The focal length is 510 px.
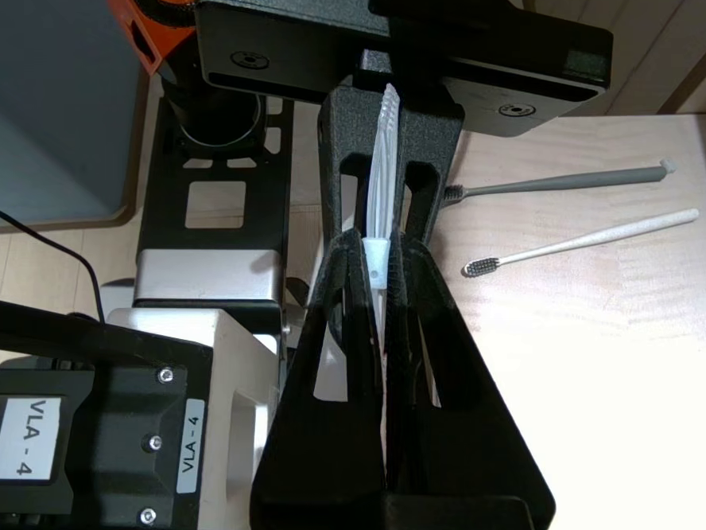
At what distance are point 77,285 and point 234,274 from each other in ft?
3.470

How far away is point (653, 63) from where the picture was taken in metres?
0.785

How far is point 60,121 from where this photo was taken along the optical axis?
3.528 feet

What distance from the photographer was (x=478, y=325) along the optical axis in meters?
0.395

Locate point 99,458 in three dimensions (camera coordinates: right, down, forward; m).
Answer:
(-0.114, 0.087, 0.226)

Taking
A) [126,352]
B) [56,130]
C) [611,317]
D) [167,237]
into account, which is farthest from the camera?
[56,130]

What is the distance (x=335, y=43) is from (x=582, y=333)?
0.311m

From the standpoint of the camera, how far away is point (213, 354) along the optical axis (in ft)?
0.844

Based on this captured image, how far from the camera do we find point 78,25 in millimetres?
1133

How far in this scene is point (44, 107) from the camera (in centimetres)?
101.6

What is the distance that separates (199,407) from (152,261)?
0.332 m

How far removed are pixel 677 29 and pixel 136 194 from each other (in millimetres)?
1289

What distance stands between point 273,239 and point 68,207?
98.7 cm

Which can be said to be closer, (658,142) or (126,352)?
(126,352)

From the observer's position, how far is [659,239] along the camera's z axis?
0.407 metres

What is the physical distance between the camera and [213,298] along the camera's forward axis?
1.700 ft

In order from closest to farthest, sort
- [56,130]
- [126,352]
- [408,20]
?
1. [408,20]
2. [126,352]
3. [56,130]

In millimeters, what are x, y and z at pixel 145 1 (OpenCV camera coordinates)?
(-166, -210, 401)

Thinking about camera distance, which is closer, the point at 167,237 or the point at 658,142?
the point at 658,142

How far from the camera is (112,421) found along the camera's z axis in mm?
232

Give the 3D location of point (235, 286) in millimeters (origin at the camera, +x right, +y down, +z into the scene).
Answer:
(-121, 21, 522)

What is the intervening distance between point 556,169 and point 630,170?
0.056 metres

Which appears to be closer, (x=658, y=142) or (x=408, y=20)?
(x=408, y=20)
